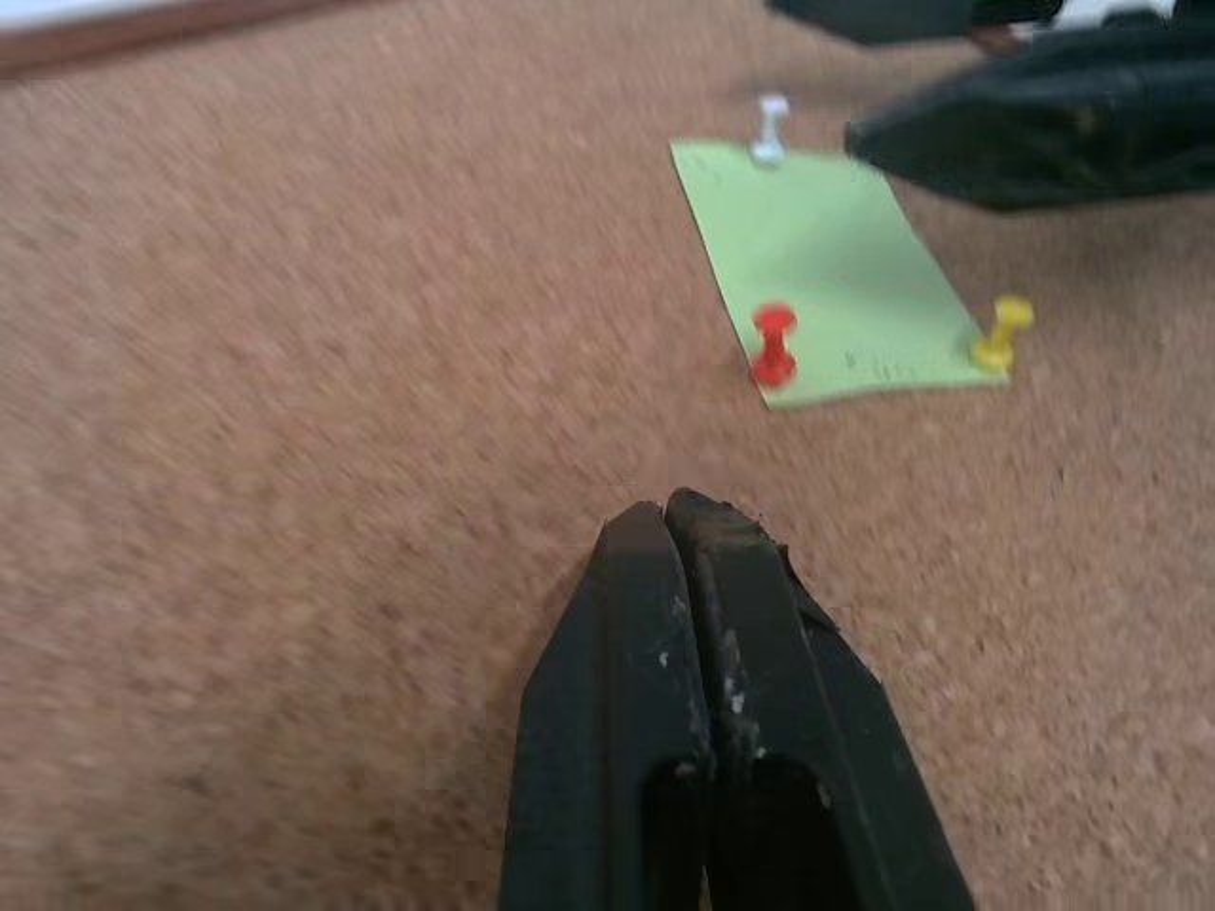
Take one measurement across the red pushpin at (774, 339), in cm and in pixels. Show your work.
Real size ≈ 1.5 cm
Endpoints: (774, 304), (774, 388)
Size in the image = 388 - 304 = 84 px
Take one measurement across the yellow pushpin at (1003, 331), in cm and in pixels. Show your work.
Real size ≈ 1.5 cm
Endpoints: (985, 369), (1022, 296)
Size in the image = √((1022 - 985)² + (369 - 296)²) = 82 px
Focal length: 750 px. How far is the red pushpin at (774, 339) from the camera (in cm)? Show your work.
Distance = focal length · real size / size in the image = 750 · 1.5 / 84 = 13.4 cm
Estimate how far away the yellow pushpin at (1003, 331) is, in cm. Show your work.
Distance = focal length · real size / size in the image = 750 · 1.5 / 82 = 13.7 cm
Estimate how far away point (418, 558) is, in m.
0.100
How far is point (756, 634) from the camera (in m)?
0.066
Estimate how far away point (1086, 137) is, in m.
0.113
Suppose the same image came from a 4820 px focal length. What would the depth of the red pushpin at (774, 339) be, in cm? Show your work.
Distance = focal length · real size / size in the image = 4820 · 1.5 / 84 = 86.1 cm
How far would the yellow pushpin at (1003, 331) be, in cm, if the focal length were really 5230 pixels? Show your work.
Distance = focal length · real size / size in the image = 5230 · 1.5 / 82 = 95.7 cm
